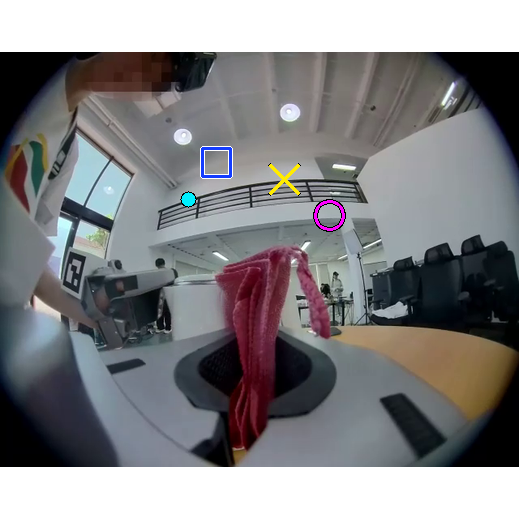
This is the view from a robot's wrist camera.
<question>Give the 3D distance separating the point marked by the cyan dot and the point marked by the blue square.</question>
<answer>1.64 m.</answer>
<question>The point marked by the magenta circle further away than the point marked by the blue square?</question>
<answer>No.</answer>
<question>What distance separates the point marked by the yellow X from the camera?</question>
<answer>3.03 m.</answer>
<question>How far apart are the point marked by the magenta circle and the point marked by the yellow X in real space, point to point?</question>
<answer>1.67 m.</answer>
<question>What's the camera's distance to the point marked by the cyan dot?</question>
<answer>3.35 m.</answer>
